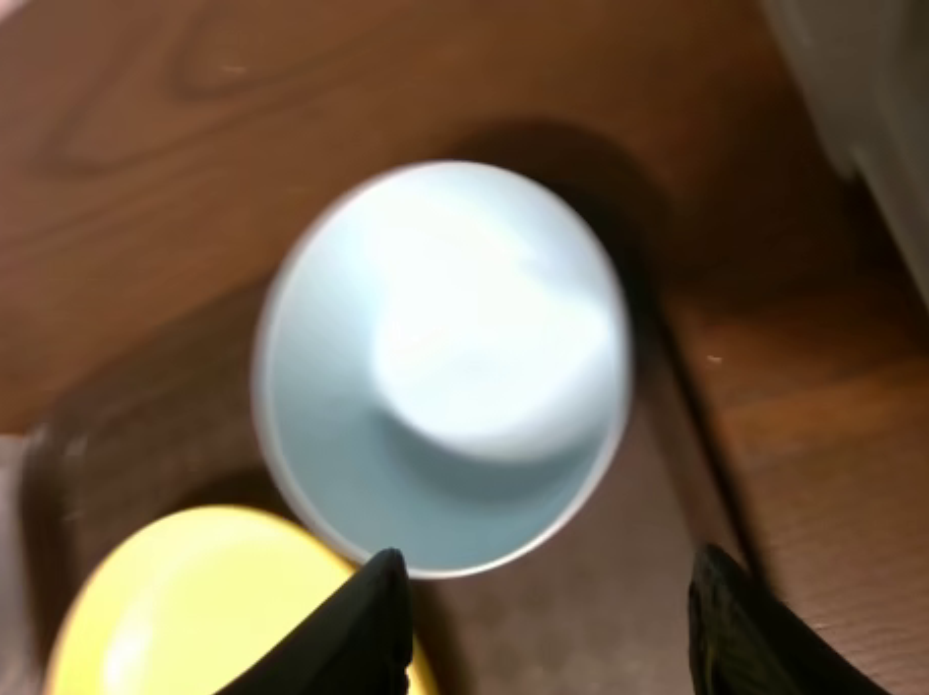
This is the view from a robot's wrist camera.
what is distance of the light-blue bowl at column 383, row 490 to the camera
[1] 0.12 m
[2] 0.22 m
[2] 0.22 m
What left-right shift would put the TCP in line with the light-blue bowl?
[1] 0.05 m to the left
[2] 0.05 m to the right
[1] 0.05 m to the left
